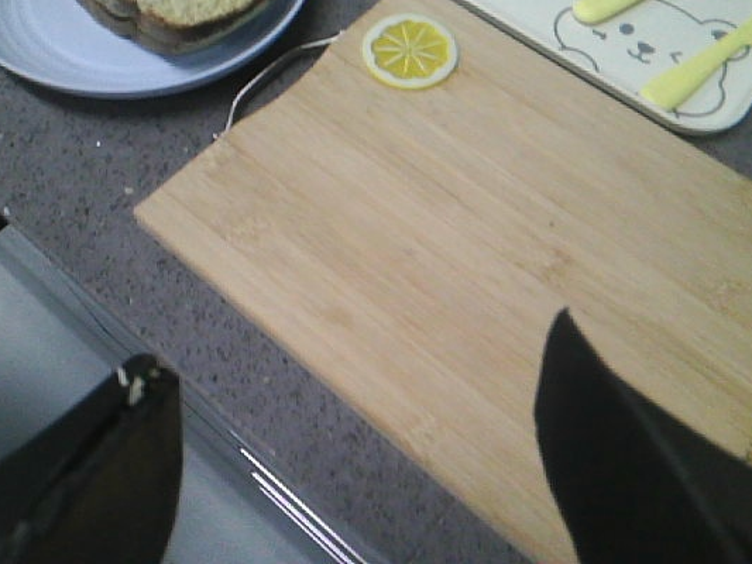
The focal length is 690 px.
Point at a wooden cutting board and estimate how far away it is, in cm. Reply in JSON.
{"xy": [405, 236], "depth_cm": 36.1}
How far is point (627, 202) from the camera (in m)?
0.38
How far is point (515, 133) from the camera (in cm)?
39.4
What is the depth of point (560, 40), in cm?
44.6
